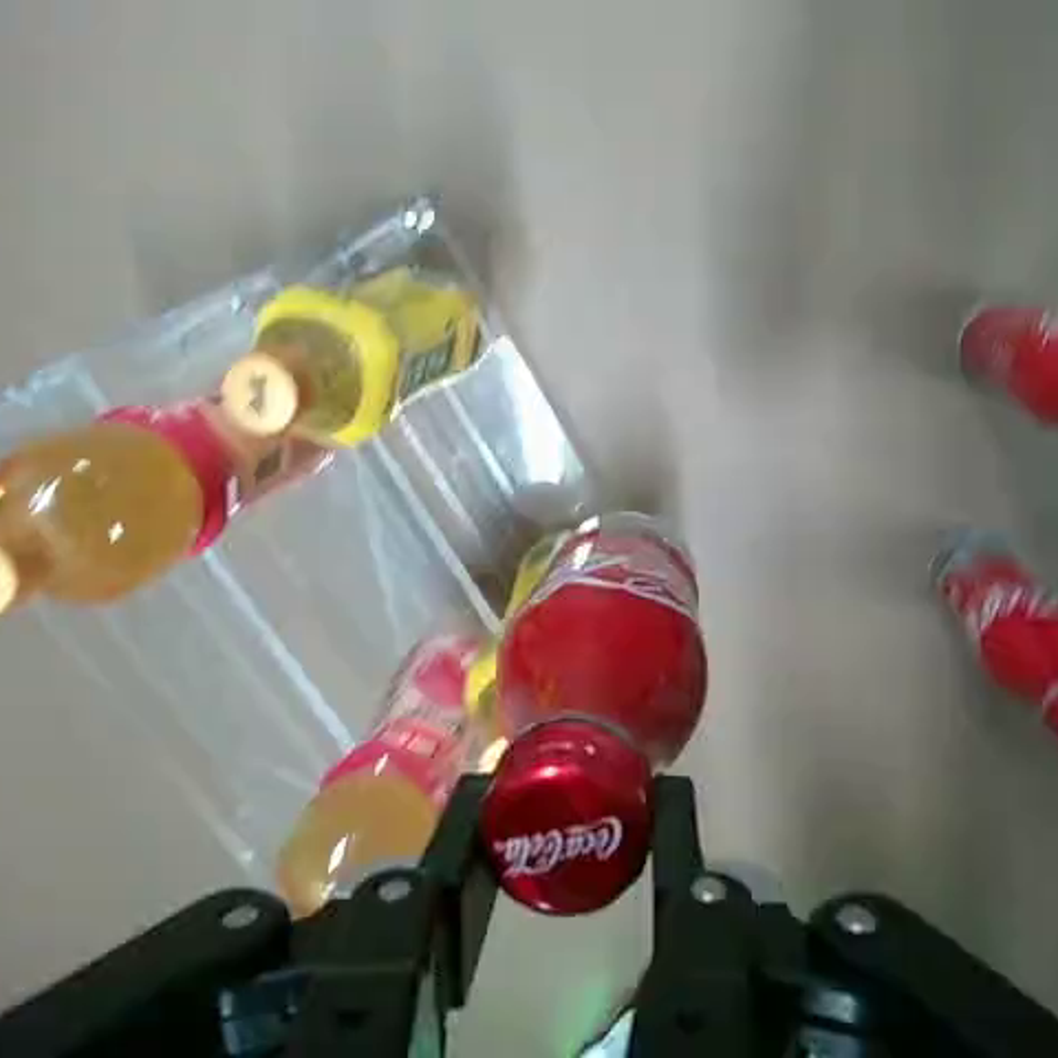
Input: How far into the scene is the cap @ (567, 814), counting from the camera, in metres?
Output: 0.13 metres or so.
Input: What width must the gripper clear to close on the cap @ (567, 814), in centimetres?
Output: That'd be about 3 centimetres.
